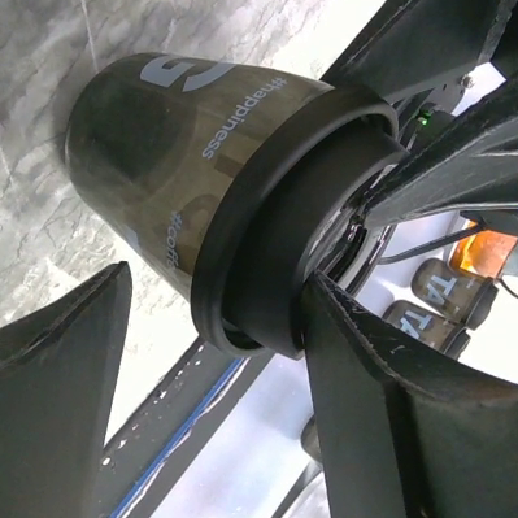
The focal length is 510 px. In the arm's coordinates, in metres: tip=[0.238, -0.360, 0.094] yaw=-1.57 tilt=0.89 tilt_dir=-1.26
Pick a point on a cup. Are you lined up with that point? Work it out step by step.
Cup: pixel (160, 151)
Going straight down, the gripper lands at: (214, 277)
Offset right in the image ≈ 0.005 m, after correcting for the viewing angle (in raw pixels, the point is left of the landing spot)
Offset up in the image ≈ 0.031 m
Image right, in the arm's axes = (cos(yaw), sin(yaw)) = (cos(-1.57), sin(-1.57)) = (0.001, -1.000)
Image up, in the arm's axes = (-sin(yaw), cos(yaw)) = (1.000, 0.001)
Move = offset right × image right + offset up × image up = 0.005 × (0.001, -1.000) + 0.031 × (1.000, 0.001) = (0.031, -0.005) m
Goal = tip + move = (0.238, -0.360) + (0.031, -0.005) = (0.269, -0.365) m
Length of the move = √(0.031² + (-0.005)²) = 0.031 m
Lined up (within 0.02 m)? 0.031 ≥ 0.02, so no
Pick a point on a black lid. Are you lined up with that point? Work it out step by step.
Black lid: pixel (269, 229)
Going straight down, the gripper lands at: (214, 277)
Offset right in the image ≈ 0.003 m
Offset up in the image ≈ 0.025 m
Image right, in the arm's axes = (cos(yaw), sin(yaw)) = (cos(-1.57), sin(-1.57)) = (0.001, -1.000)
Image up, in the arm's axes = (-sin(yaw), cos(yaw)) = (1.000, 0.001)
Move = offset right × image right + offset up × image up = 0.003 × (0.001, -1.000) + 0.025 × (1.000, 0.001) = (0.025, -0.003) m
Goal = tip + move = (0.238, -0.360) + (0.025, -0.003) = (0.263, -0.363) m
Length of the move = √(0.025² + (-0.003)²) = 0.025 m
Lined up (within 0.02 m)? 0.025 ≥ 0.02, so no
